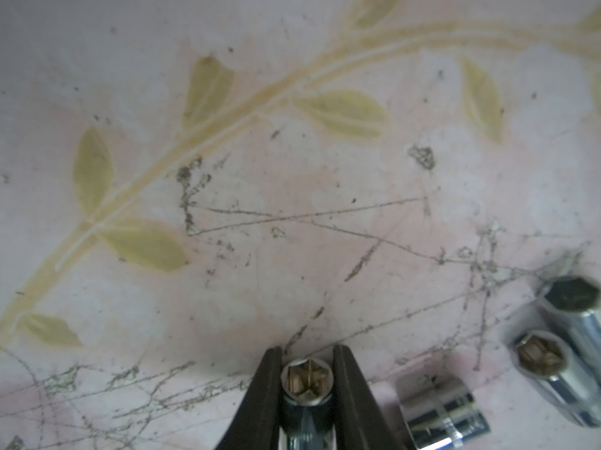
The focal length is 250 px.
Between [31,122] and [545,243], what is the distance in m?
0.17

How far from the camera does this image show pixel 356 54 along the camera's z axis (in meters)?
0.07

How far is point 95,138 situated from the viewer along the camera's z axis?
81 millimetres

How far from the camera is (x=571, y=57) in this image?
7.4 cm

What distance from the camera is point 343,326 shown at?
95mm

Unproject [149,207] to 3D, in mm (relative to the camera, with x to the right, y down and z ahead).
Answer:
(-50, -5, 86)

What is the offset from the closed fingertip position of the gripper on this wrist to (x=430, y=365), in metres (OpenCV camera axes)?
(0.049, 0.003, 0.003)

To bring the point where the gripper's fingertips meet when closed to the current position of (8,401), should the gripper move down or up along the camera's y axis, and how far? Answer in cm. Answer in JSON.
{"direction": "down", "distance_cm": 1.7}

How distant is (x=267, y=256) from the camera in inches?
3.52

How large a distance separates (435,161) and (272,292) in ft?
0.23

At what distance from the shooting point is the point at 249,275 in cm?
9.1

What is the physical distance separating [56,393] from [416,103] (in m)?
0.17

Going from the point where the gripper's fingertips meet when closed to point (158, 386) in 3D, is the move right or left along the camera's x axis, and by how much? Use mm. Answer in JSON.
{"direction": "left", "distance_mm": 58}

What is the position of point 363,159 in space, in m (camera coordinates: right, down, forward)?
(0.021, -0.020, 0.082)

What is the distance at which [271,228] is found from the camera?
8.7 centimetres

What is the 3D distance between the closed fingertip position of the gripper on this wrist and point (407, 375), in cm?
4.1

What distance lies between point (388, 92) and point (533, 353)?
99mm

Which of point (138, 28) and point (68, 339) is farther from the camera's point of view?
point (68, 339)

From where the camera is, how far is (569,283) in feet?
0.28

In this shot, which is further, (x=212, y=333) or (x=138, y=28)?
(x=212, y=333)

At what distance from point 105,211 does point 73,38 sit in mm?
49

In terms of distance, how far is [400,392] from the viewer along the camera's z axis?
102 mm

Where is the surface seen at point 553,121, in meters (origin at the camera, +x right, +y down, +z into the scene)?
(0.082, -0.031, 0.078)

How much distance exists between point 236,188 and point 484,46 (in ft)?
0.29
